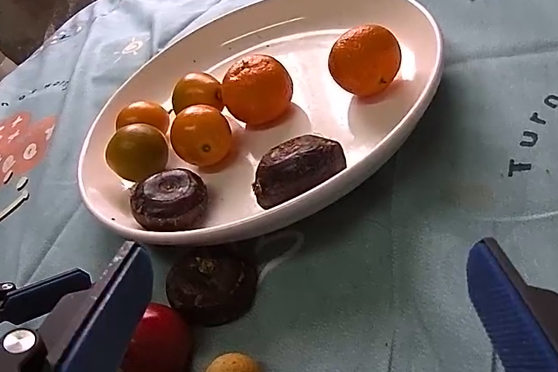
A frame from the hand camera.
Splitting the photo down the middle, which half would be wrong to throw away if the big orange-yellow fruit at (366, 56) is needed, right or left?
Right.

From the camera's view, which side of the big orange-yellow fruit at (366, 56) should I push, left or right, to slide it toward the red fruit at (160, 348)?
Right.

